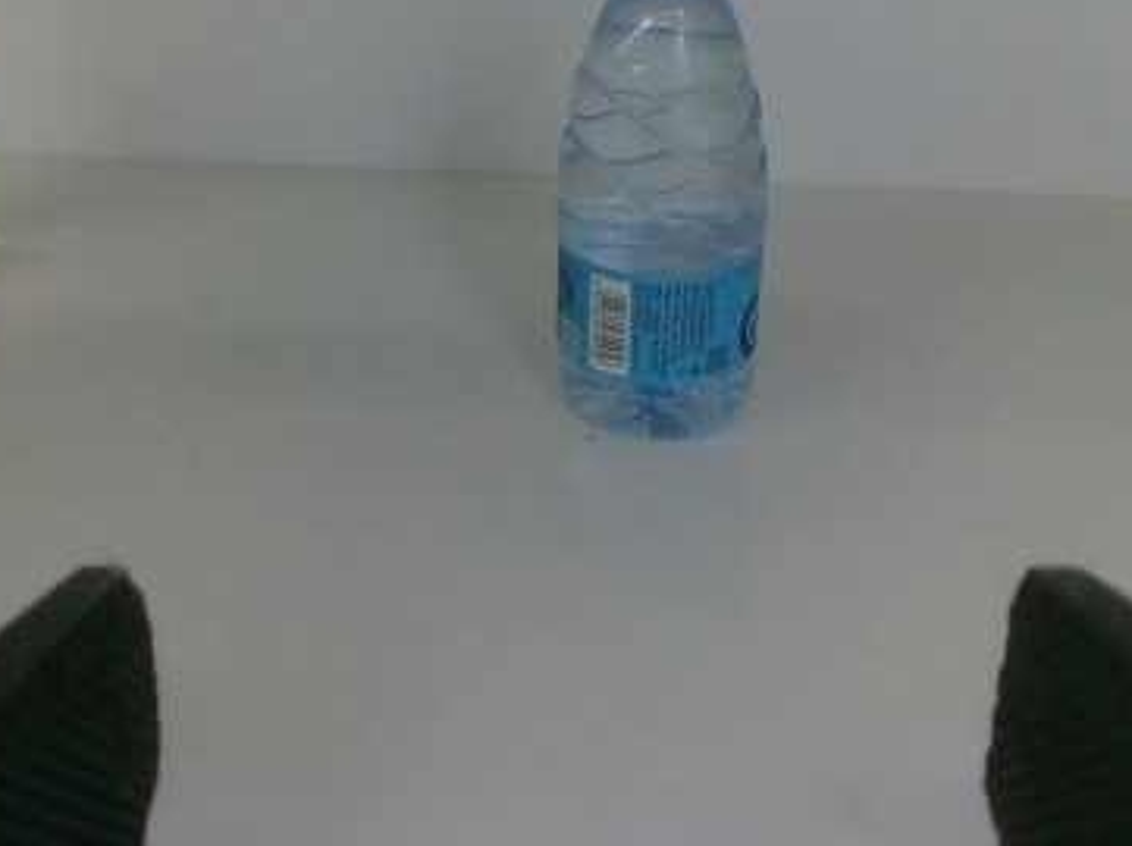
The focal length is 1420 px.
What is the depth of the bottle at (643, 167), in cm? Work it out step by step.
True size ≈ 6.1 cm
Endpoints: (562, 167), (766, 167)
Size in the image = 766 - 562 = 204 px
Distance = focal length × true size / size in the image = 1420 × 6.1 / 204 = 42.5 cm
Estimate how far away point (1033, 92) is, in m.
0.61
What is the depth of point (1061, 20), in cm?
59.3
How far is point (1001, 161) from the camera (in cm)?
62.6
